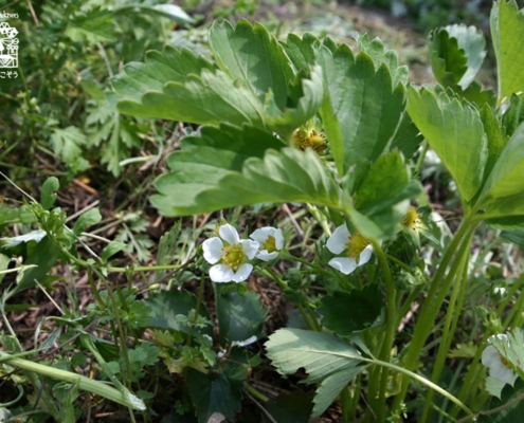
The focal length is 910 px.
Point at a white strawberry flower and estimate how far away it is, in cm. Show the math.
Location: (229, 255)
Endpoints: (224, 224), (234, 281)
Size in pixels = sqrt((234 - 224)^2 + (281 - 224)^2) = 58 px
True size ≈ 2.8 cm
Depth = focal length * true size / size in pixels = 910 * 2.8 / 58 = 43.9 cm
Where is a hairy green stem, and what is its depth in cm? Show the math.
Location: (431, 309)
Endpoints: (393, 410), (467, 218)
Size in pixels = sqrt((467 - 393)^2 + (410 - 218)^2) = 206 px
True size ≈ 10.0 cm
Depth = focal length * true size / size in pixels = 910 * 10.0 / 206 = 44.2 cm
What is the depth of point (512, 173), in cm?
36.8
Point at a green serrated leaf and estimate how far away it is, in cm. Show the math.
Location: (240, 173)
Endpoints: (156, 180), (325, 171)
Size in pixels = sqrt((325 - 156)^2 + (180 - 171)^2) = 169 px
True size ≈ 6.7 cm
Depth = focal length * true size / size in pixels = 910 * 6.7 / 169 = 36.1 cm
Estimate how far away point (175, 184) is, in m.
0.365
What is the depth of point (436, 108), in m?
0.387
